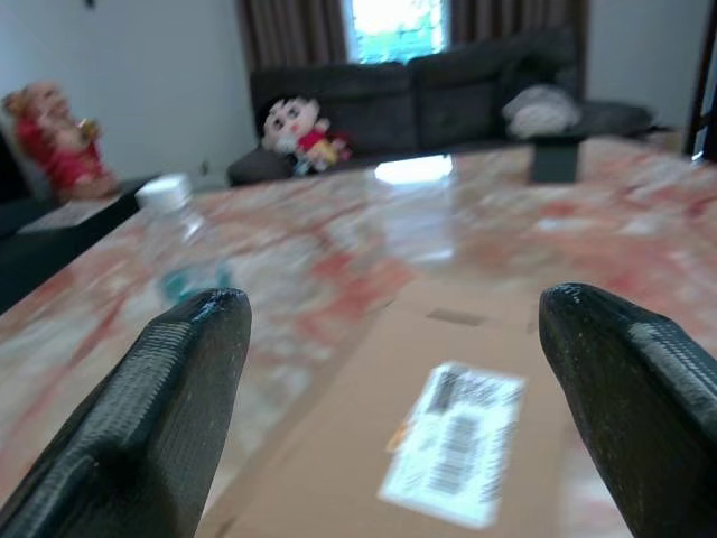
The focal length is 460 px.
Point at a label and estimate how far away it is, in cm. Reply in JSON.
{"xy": [454, 443], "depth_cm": 23.9}
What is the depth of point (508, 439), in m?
0.238
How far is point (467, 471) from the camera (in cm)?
22.3
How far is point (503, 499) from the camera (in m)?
0.209
